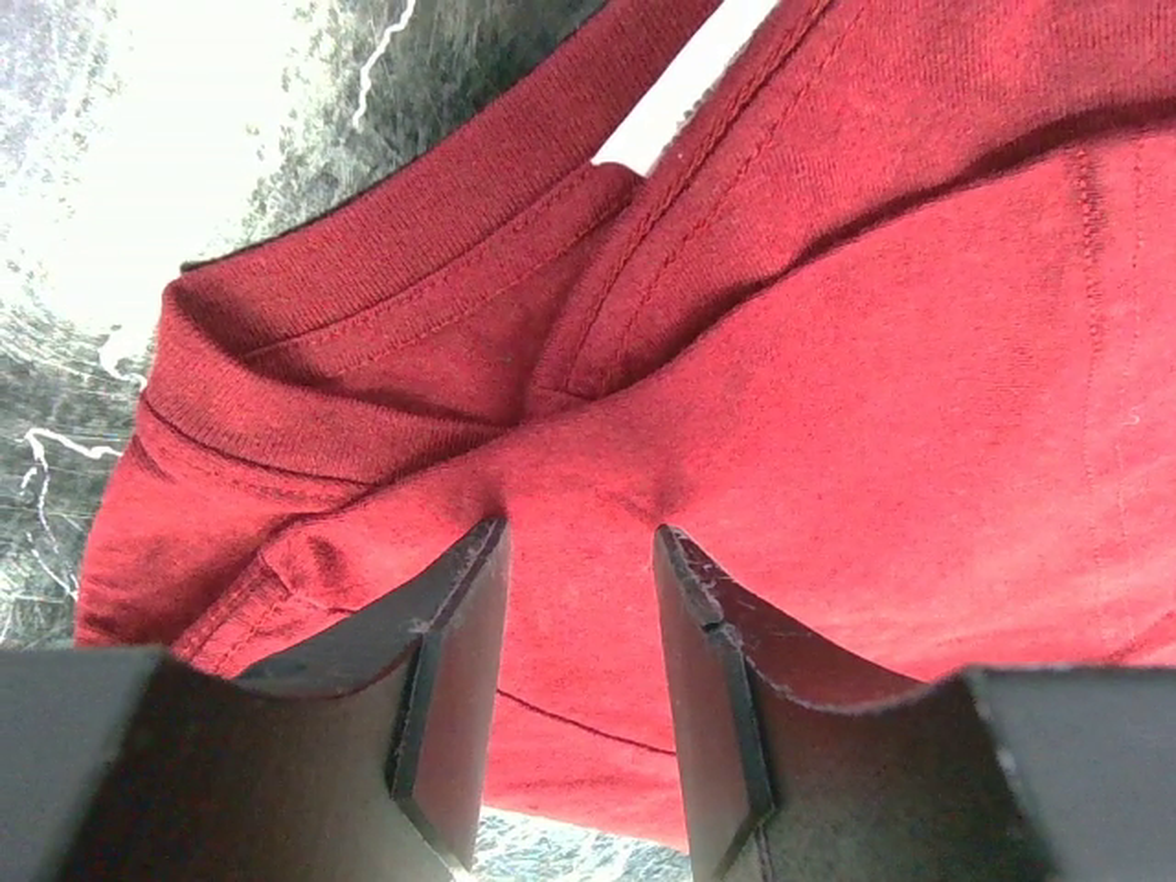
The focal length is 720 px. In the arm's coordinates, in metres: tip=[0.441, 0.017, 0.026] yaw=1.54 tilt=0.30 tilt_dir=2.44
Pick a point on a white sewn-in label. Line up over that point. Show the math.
White sewn-in label: at (691, 74)
Where the gripper would land: (578, 527)
Error right in the picture ≈ 0.017 m
Error up in the picture ≈ 0.086 m
Picture right, in the arm's axes = (cos(yaw), sin(yaw)) = (cos(1.54), sin(1.54)) = (0.031, 1.000)
Picture up, in the arm's axes = (-sin(yaw), cos(yaw)) = (-1.000, 0.031)
Move = error right × picture right + error up × picture up = 0.017 × (0.031, 1.000) + 0.086 × (-1.000, 0.031) = (-0.085, 0.020) m
Target = tip + move = (0.441, 0.017) + (-0.085, 0.020) = (0.356, 0.037) m
Length of the move = √((-0.085)² + 0.020²) = 0.087 m
Lined up before moving (within 0.02 m)? 0.087 ≥ 0.02, so no
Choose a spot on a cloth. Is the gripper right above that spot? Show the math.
Cloth: at (855, 348)
Where the gripper would land: (578, 527)
Error right in the picture ≈ 0.055 m
Error up in the picture ≈ 0.038 m
Picture right, in the arm's axes = (cos(yaw), sin(yaw)) = (cos(1.54), sin(1.54)) = (0.031, 1.000)
Picture up, in the arm's axes = (-sin(yaw), cos(yaw)) = (-1.000, 0.031)
Move = error right × picture right + error up × picture up = 0.055 × (0.031, 1.000) + 0.038 × (-1.000, 0.031) = (-0.036, 0.056) m
Target = tip + move = (0.441, 0.017) + (-0.036, 0.056) = (0.405, 0.073) m
Length of the move = √((-0.036)² + 0.056²) = 0.067 m
Lined up (within 0.02 m)? 0.067 ≥ 0.02, so no
